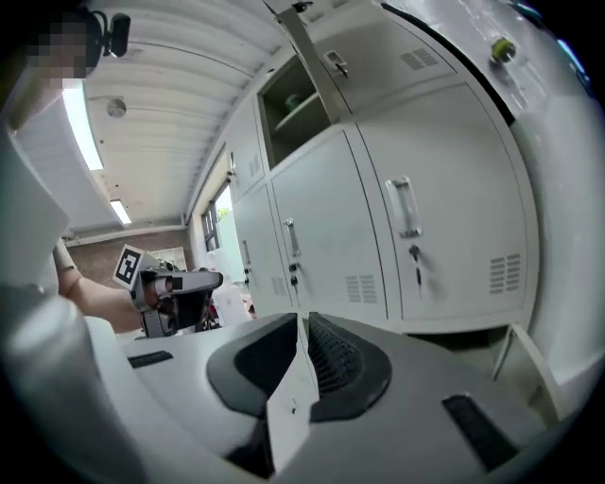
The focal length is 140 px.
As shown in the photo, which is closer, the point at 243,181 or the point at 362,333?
the point at 362,333

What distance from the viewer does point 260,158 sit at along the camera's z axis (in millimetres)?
462

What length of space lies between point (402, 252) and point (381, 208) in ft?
0.307

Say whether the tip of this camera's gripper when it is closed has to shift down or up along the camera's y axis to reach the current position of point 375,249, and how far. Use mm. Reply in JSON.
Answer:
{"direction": "up", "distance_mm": 42}

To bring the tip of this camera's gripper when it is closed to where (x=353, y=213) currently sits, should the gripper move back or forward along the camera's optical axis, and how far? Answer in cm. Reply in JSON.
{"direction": "forward", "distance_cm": 18.3}

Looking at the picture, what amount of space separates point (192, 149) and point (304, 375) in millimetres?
2861

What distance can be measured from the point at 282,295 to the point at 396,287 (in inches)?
14.22

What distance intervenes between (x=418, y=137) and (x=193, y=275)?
0.451 metres

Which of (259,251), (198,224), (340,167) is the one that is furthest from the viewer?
(198,224)

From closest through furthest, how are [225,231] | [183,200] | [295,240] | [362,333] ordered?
1. [362,333]
2. [295,240]
3. [225,231]
4. [183,200]

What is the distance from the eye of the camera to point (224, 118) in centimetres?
133.0

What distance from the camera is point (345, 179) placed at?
11.35 inches

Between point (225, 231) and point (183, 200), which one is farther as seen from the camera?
point (183, 200)

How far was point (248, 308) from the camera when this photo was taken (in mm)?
1646

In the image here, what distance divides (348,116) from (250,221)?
1.568ft

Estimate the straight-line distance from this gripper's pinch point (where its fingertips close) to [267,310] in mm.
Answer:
536

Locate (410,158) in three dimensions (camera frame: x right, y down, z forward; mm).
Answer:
(195, -155, 201)

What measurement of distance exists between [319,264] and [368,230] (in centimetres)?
15.1

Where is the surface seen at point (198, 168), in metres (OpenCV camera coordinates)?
(-1.918, -1.373, 2.106)

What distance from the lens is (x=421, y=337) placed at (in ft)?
0.714

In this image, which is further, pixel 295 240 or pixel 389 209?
pixel 295 240

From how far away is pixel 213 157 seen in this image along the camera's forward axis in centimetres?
175.6

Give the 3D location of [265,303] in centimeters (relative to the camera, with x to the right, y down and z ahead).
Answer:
(-16.2, 25.6, 56.8)

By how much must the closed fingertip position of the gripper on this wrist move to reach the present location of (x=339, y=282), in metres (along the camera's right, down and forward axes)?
(0.094, 0.040, 0.225)

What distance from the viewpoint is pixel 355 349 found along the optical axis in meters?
0.063

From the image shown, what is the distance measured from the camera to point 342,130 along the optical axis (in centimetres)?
26.9

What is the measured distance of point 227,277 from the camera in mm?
1580
